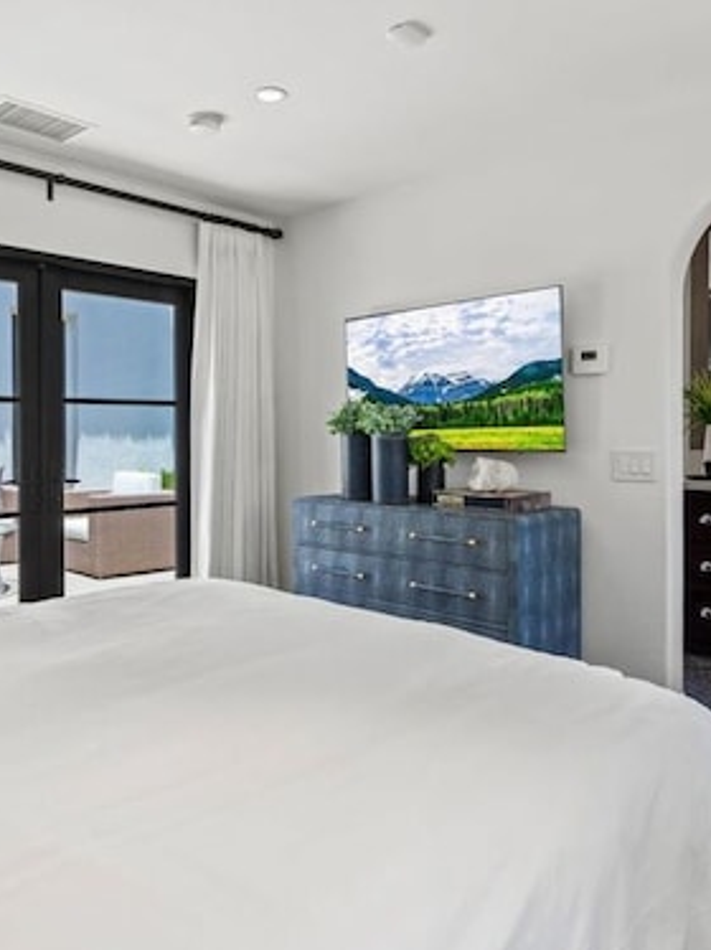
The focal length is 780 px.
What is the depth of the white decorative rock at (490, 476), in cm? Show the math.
Edge pixels: (468, 478), (520, 478)
Real span ≈ 22.3 cm
Span in pixels = 520 - 468 = 52 px
Distance = focal length * real span / span in pixels = 780 * 22.3 / 52 = 334.5 cm
